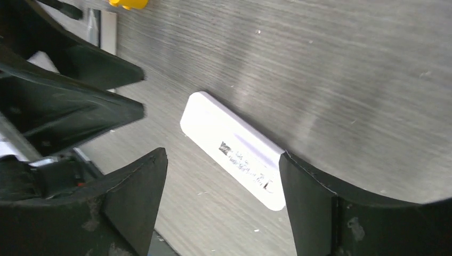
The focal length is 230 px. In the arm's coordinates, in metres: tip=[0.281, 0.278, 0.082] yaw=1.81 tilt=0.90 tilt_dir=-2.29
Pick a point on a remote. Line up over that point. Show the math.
Remote: pixel (234, 149)
Spot straight below the gripper: (264, 138)
Gap right in the picture: about -0.024 m
Gap up in the picture: about -0.012 m
Picture right, in the arm's axes = (cos(yaw), sin(yaw)) = (cos(1.81), sin(1.81)) = (-0.237, 0.972)
Picture up, in the arm's axes = (-sin(yaw), cos(yaw)) = (-0.972, -0.237)
Move = gap right * picture right + gap up * picture up = -0.024 * (-0.237, 0.972) + (-0.012) * (-0.972, -0.237) = (0.017, -0.020) m
Target = tip + move = (0.281, 0.278) + (0.017, -0.020) = (0.298, 0.258) m
Length of the move = sqrt(0.017^2 + (-0.020)^2) = 0.026 m
Lined up before the move (within 0.02 m)? 0.026 >= 0.02, so no
